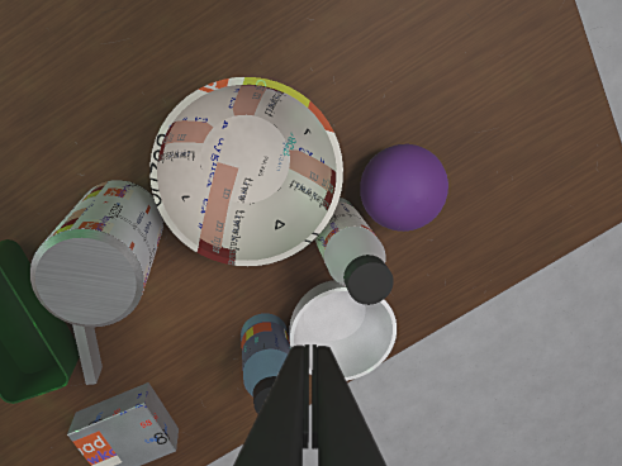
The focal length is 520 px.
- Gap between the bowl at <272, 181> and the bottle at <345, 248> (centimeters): 0.5
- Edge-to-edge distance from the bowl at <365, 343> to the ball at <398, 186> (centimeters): 5.3
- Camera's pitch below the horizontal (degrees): 68
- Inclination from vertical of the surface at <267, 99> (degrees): 29
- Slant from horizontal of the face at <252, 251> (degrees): 78
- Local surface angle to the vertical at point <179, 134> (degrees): 26
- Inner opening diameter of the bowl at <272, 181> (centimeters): 12.3
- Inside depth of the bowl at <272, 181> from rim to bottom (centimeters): 5.7
